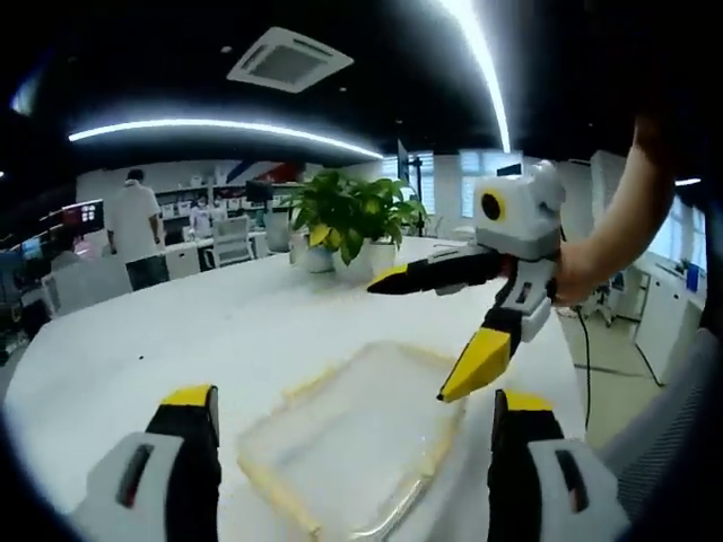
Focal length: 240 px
(1) If I'm looking through this camera, how far away is the spot at pixel x=357, y=417?
Solution: About 22 centimeters.
(2) Distance from camera to the spot at pixel x=430, y=151 minus distance to the spot at pixel x=529, y=145: what is it?
Solution: About 161 centimeters.
(3) Please tell me the depth of the large white table near x=170, y=350 as seen from the camera.
Solution: About 31 centimeters.
(4) whether the spot at pixel x=218, y=226 is farther from the viewer than the spot at pixel x=441, y=417
(Y/N)
Solution: Y.
(5) Tell which is farther away: the spot at pixel x=299, y=97 or the spot at pixel x=321, y=379.
Solution: The spot at pixel x=299, y=97.
(6) What's the as-the-crow-flies distance from the large white table near x=170, y=350 to the spot at pixel x=321, y=379?
Solution: About 28 centimeters.
